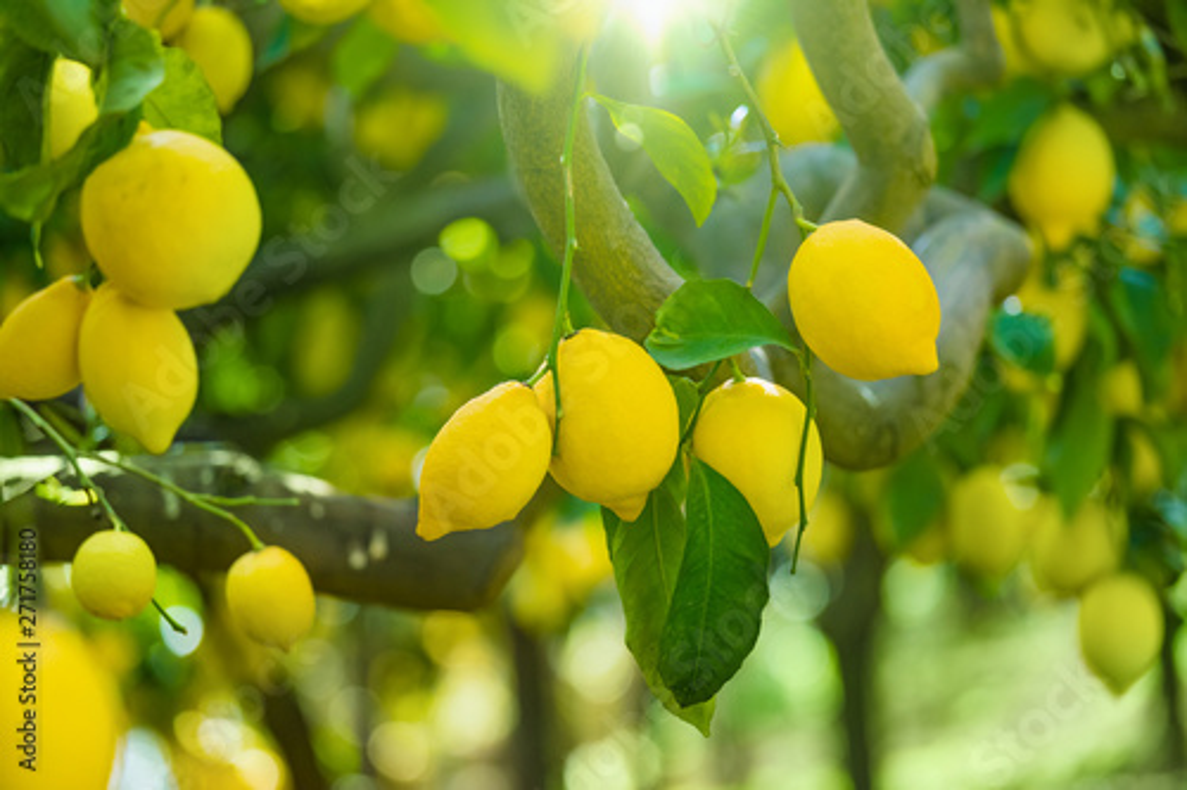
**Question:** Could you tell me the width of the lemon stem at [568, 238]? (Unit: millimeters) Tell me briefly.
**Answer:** Width-wise, the lemon stem at [568, 238] comes in at 3 millimeters.

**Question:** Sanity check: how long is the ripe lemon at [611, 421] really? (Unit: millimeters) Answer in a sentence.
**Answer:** The longest side of the ripe lemon at [611, 421] is approximately 83 millimeters.

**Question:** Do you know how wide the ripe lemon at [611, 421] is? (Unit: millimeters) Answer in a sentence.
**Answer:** The real width of the ripe lemon at [611, 421] is roughly 52 millimeters.

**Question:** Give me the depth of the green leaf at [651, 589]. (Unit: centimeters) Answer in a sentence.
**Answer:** From the lens, the green leaf at [651, 589] is about 86.5 centimeters away.

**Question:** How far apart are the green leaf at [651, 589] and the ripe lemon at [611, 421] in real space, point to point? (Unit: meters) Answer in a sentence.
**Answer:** The direct distance between the green leaf at [651, 589] and the ripe lemon at [611, 421] works out to 0.115 meters.

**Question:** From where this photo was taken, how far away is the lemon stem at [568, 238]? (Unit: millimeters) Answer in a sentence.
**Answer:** Looking through the camera, the lemon stem at [568, 238] is about 799 millimeters away.

